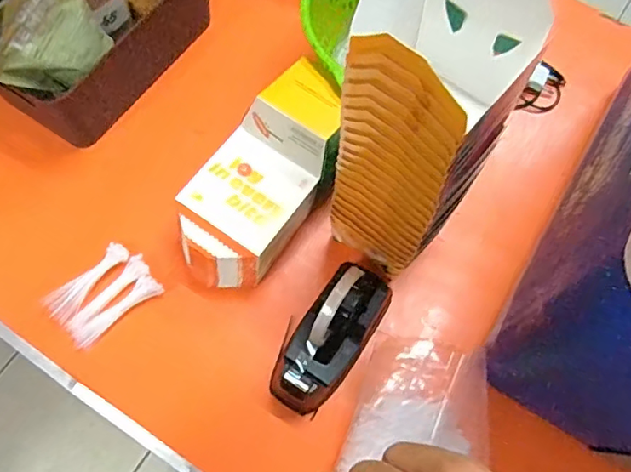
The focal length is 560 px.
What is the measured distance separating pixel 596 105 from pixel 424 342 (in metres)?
0.392

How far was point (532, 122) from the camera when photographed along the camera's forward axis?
2.400 feet

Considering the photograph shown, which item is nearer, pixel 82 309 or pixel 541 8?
pixel 541 8

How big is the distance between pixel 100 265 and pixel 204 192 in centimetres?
14.1

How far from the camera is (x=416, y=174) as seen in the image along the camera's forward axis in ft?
1.378

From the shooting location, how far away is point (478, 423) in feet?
1.852

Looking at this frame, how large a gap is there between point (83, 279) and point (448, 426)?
0.411 meters

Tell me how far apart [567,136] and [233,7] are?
46.7 cm

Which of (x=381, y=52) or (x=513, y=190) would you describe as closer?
(x=381, y=52)

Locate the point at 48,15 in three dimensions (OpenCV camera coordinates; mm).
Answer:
(-257, -213, 543)

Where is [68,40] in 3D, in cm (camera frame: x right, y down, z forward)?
(-25.2, -20.0, 57.4)

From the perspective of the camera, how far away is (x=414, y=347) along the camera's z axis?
60.4cm

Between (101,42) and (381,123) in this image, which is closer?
(381,123)

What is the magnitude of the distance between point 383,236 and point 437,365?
0.164 m

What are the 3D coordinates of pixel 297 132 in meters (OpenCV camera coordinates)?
(-0.019, -0.109, 0.592)

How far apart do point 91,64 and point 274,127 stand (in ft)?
0.695

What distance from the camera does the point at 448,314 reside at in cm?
63.6

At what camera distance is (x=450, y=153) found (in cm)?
38.1

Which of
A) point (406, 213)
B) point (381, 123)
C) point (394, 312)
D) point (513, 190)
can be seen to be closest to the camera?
point (381, 123)

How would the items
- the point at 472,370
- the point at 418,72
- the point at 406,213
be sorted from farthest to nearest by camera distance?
the point at 472,370 > the point at 406,213 > the point at 418,72

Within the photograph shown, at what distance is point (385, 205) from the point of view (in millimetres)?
494

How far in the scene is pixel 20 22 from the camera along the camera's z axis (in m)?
0.523

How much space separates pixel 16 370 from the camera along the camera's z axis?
4.247 feet
